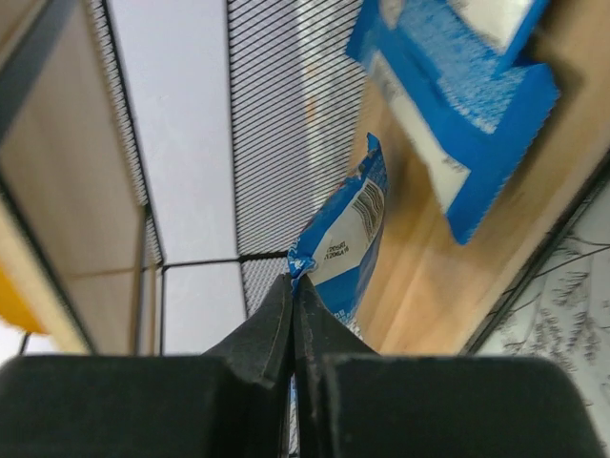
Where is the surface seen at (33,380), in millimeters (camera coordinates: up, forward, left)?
(-12, 32, 21)

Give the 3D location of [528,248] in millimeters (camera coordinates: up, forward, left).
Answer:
(-7, 139, -75)

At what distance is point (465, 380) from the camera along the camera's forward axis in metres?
0.032

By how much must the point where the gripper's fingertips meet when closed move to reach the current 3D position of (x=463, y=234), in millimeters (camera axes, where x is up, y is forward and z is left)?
(18, 2, -62)

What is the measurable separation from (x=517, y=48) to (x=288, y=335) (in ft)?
0.319

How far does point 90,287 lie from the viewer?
14.1 cm

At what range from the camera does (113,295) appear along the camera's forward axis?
176 mm

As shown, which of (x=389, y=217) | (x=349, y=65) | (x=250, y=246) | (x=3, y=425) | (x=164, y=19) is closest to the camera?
(x=3, y=425)

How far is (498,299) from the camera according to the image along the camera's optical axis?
0.158 m

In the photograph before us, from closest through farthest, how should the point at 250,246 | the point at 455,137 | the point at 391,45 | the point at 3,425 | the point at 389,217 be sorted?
the point at 3,425, the point at 455,137, the point at 391,45, the point at 389,217, the point at 250,246

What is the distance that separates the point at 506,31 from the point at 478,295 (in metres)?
0.097

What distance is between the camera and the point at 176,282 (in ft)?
1.571

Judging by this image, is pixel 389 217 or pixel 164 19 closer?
pixel 389 217

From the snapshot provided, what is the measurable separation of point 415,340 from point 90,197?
17.1cm

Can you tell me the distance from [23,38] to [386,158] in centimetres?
17.2

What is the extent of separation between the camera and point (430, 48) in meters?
0.152

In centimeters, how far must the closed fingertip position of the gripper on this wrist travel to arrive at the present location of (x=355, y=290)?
2.6

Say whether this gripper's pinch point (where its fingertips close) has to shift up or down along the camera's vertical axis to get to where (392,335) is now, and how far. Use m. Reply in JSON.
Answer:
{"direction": "down", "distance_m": 0.044}

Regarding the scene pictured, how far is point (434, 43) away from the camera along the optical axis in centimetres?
14.9

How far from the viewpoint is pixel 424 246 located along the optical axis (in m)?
0.200

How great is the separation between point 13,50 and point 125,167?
15.1 cm

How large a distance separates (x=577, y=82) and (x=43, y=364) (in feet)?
0.439

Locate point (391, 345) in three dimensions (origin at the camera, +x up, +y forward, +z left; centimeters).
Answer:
(-7.1, 25.1, -5.2)

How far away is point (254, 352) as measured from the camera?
7.8cm

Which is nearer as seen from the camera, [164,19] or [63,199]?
[63,199]

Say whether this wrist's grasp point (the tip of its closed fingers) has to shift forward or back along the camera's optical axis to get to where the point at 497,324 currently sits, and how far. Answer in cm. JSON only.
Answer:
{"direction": "forward", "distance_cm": 2.7}

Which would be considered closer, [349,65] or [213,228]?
[349,65]
